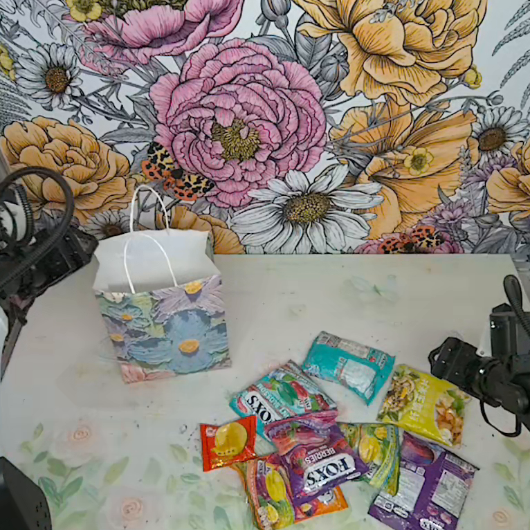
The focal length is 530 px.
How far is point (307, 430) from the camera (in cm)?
91.7
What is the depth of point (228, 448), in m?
0.92
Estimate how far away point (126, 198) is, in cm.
115.6
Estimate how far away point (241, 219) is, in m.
1.19
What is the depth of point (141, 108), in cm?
99.0
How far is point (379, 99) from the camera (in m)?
0.98
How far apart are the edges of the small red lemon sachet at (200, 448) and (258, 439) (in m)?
0.10
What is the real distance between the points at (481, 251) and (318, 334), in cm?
49.3
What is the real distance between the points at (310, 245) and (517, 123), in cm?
50.1
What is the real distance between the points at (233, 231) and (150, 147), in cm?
27.0
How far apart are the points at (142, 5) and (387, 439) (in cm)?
83.4
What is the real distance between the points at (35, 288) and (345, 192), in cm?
69.2
